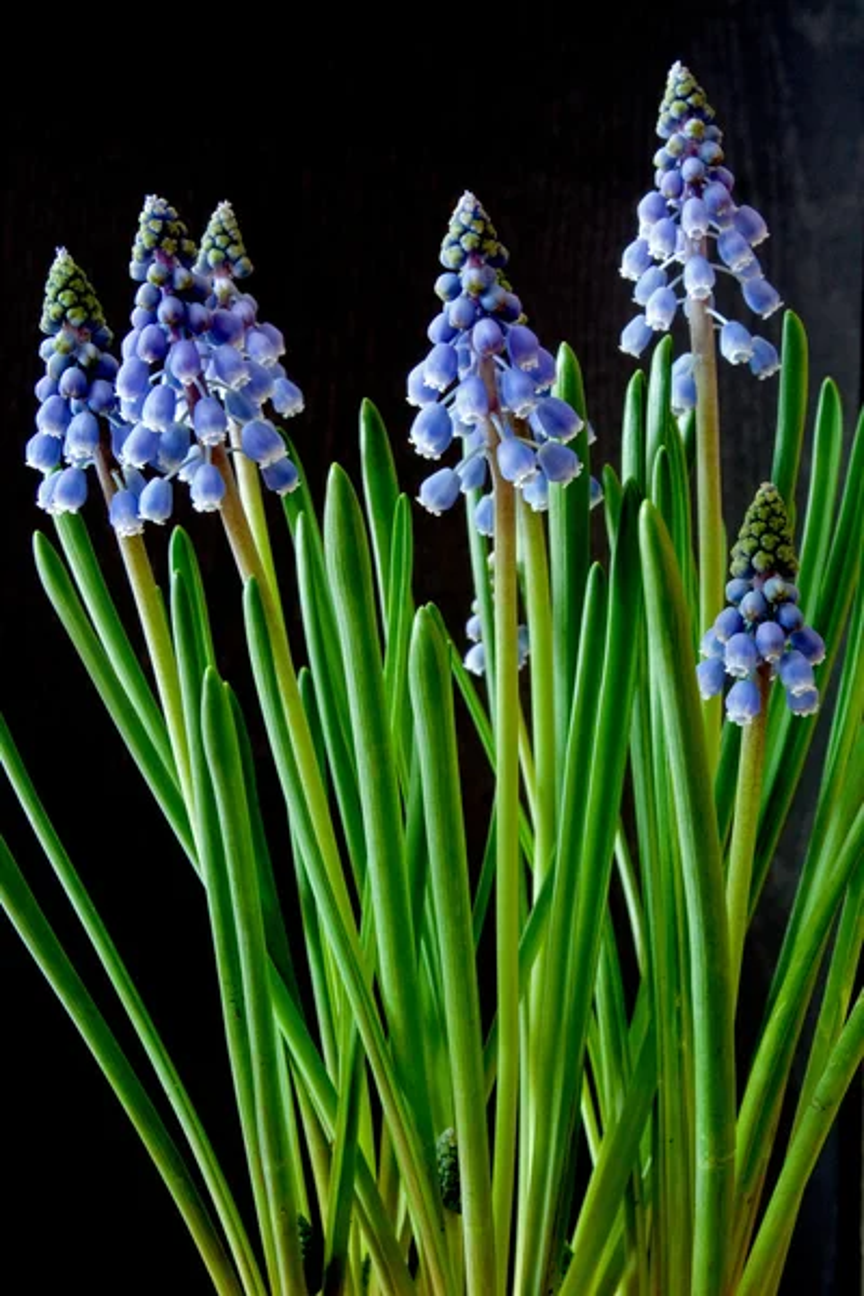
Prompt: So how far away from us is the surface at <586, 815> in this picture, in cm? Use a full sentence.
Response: The surface at <586, 815> has a depth from the camera of 30.6 cm.

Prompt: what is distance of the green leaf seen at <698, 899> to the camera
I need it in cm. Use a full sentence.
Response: Measured from the camera, the green leaf seen at <698, 899> is 28.2 cm away.

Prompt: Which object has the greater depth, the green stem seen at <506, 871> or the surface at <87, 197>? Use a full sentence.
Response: Between the green stem seen at <506, 871> and the surface at <87, 197>, the object deeper in the scene is the surface at <87, 197>.

